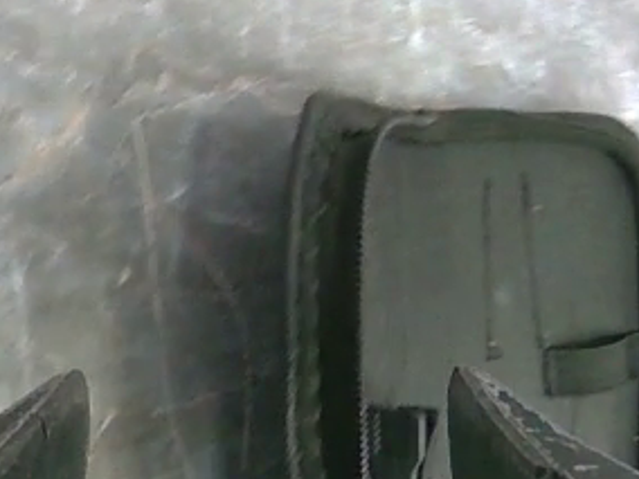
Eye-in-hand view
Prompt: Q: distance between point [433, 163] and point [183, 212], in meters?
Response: 0.080 m.

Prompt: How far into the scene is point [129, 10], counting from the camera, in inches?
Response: 7.6 in.

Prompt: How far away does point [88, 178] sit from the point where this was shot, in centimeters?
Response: 18.6 cm.

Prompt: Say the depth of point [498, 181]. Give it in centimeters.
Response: 26.5 cm.

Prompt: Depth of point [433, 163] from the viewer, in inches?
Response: 9.8 in.

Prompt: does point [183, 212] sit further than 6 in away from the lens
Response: Yes.

